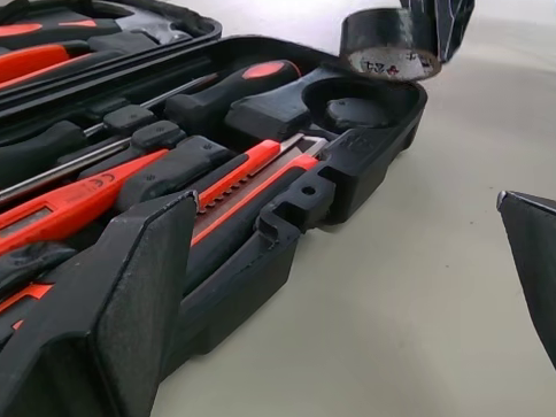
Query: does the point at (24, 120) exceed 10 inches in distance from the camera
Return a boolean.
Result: false
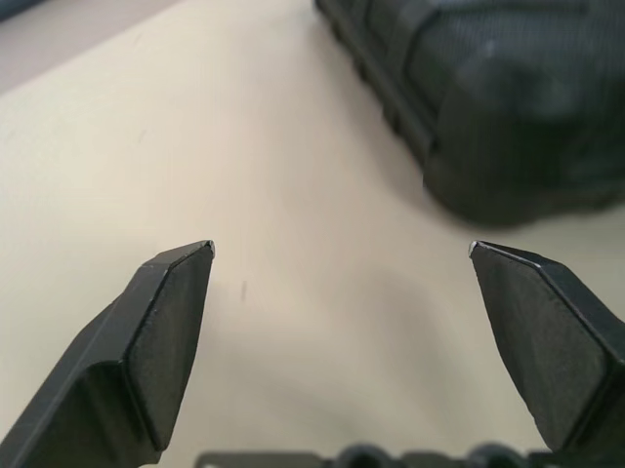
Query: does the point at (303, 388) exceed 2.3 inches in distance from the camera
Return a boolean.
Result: true
